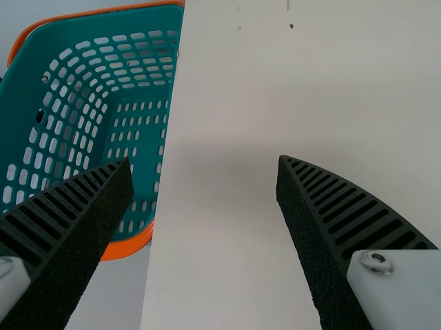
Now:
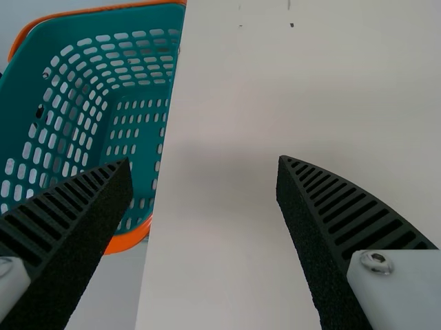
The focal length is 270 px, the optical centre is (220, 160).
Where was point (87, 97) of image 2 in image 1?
[87, 100]
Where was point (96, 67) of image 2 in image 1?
[95, 70]
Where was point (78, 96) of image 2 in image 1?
[77, 99]
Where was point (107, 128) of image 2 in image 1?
[107, 131]
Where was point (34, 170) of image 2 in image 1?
[36, 175]
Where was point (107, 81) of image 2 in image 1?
[107, 83]
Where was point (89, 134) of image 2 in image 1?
[89, 137]
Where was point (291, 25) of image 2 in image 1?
[291, 26]
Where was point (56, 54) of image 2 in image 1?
[54, 58]
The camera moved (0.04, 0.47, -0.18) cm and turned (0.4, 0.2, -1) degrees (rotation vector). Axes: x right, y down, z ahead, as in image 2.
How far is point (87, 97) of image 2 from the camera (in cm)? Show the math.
Match in image 1: (87, 100)
Lens distortion: small
Without the rotation = (87, 100) rotated by (-0.4, -0.2, 1) degrees = (87, 100)
Disparity in y = 100 − 97 = 3 px, too small to triangulate
Estimated depth ≈ 51.8 cm
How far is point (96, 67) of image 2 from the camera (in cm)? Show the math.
Match in image 1: (95, 70)
Lens distortion: small
Without the rotation = (95, 70) rotated by (-0.4, -0.2, 1) degrees = (96, 70)
Disparity in y = 70 − 67 = 3 px, too small to triangulate
Estimated depth ≈ 52.3 cm
